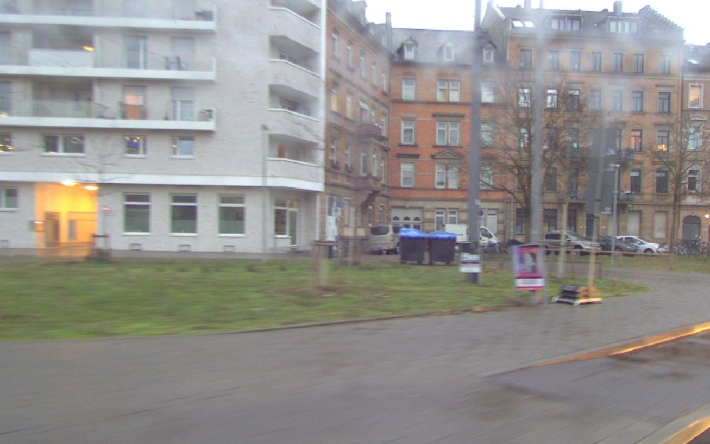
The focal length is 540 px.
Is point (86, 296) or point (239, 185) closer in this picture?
point (86, 296)

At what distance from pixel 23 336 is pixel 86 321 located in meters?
1.20

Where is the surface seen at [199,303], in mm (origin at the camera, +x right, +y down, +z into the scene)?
(-2763, 1402, 9549)

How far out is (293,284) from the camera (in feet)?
44.0

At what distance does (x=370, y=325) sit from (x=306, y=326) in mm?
931

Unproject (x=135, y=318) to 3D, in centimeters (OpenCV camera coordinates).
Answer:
(-327, 138, 798)

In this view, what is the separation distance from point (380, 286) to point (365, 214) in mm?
28637

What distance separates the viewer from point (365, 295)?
36.2 feet

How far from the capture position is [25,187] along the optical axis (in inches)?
1235

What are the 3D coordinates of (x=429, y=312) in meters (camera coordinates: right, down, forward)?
(1.27, 1.48, 9.14)

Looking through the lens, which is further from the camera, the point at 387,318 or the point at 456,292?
the point at 456,292

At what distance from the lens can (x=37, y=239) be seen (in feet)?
104

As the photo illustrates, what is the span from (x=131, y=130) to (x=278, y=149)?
9.65 meters

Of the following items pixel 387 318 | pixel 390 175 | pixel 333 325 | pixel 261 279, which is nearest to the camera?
pixel 333 325

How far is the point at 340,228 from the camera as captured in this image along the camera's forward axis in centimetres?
3794

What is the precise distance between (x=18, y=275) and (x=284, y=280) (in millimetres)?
6595

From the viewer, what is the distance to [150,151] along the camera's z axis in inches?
1229

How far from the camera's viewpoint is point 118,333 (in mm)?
6556

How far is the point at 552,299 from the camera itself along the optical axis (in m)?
11.5

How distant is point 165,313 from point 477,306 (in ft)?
17.9

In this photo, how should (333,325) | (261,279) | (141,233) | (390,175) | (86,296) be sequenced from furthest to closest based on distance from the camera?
(390,175) → (141,233) → (261,279) → (86,296) → (333,325)

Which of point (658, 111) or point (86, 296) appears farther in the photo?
point (658, 111)

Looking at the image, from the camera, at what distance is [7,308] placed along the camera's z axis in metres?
8.33
